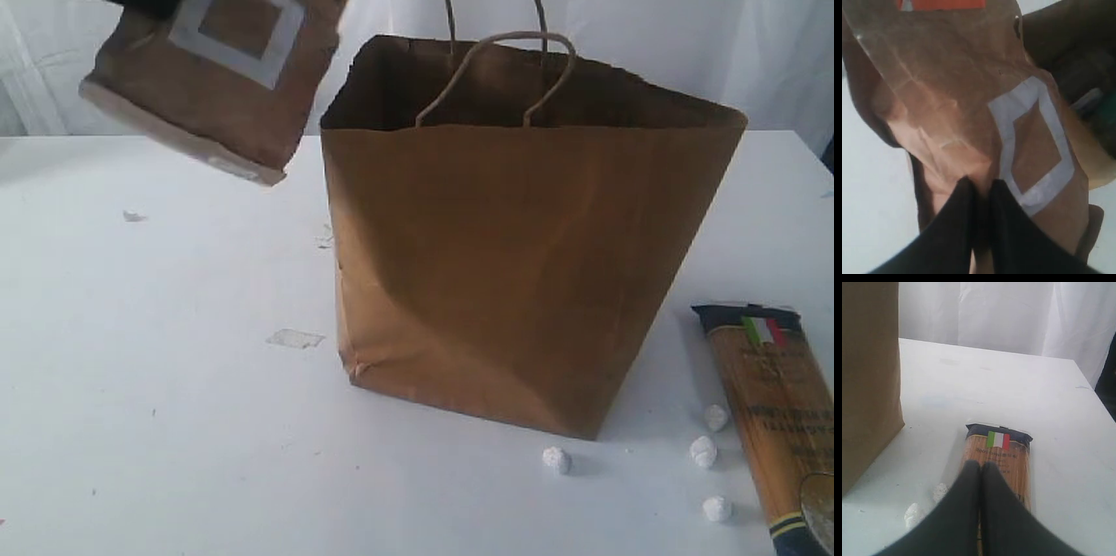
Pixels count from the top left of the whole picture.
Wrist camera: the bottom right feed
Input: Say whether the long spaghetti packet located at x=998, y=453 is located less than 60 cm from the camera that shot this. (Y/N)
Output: Y
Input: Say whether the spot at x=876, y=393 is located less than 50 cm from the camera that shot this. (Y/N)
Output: Y
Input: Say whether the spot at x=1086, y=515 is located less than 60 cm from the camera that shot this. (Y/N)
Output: Y
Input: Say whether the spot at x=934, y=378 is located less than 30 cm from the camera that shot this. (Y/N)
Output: N
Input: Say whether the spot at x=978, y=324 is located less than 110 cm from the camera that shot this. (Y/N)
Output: Y
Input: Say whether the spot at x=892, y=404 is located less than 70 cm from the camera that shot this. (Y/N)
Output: Y
